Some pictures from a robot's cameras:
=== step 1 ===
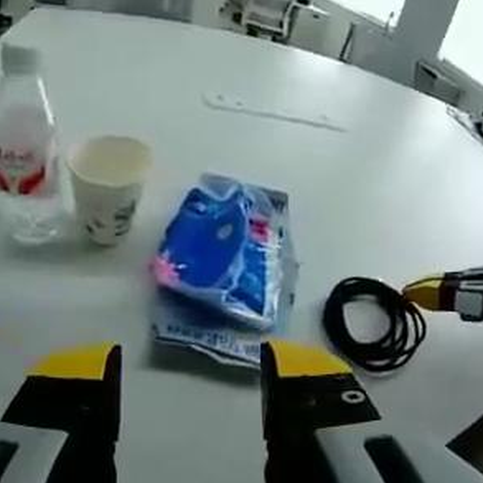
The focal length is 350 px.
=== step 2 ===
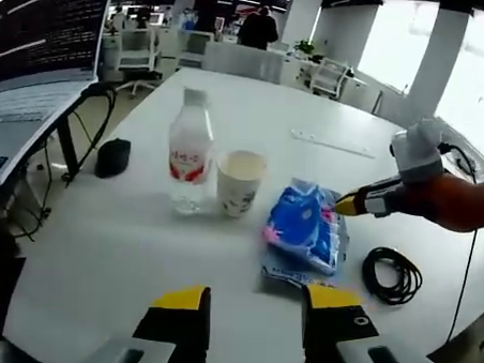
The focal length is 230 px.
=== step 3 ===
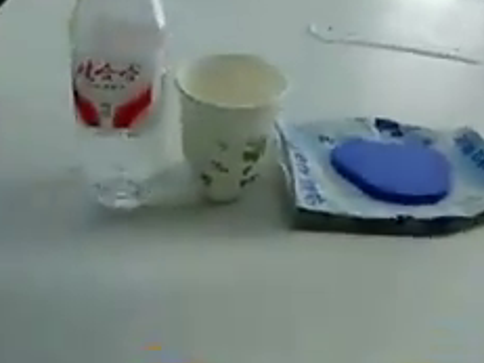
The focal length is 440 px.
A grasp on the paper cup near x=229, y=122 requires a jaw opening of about 5 cm.
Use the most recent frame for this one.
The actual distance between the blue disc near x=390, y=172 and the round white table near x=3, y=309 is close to 28 cm.
